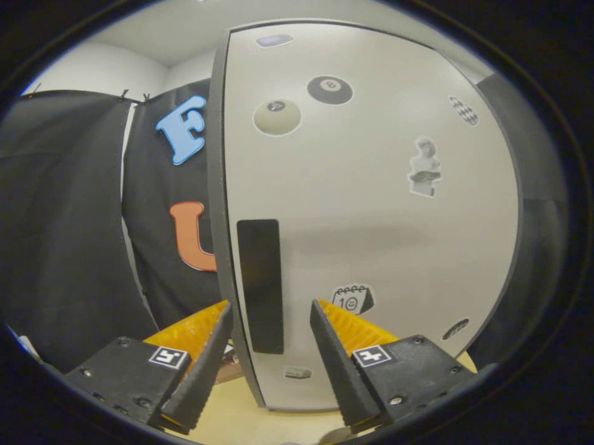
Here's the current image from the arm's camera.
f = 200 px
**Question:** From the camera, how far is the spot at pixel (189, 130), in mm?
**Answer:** Estimated at 689 millimetres.

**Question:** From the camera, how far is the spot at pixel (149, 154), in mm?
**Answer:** Estimated at 676 millimetres.

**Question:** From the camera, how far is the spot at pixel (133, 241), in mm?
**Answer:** Estimated at 650 millimetres.

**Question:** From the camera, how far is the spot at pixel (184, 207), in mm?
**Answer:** Estimated at 654 millimetres.

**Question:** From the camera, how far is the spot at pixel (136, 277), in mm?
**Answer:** Estimated at 662 millimetres.

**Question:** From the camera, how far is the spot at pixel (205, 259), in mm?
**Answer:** Estimated at 633 millimetres.

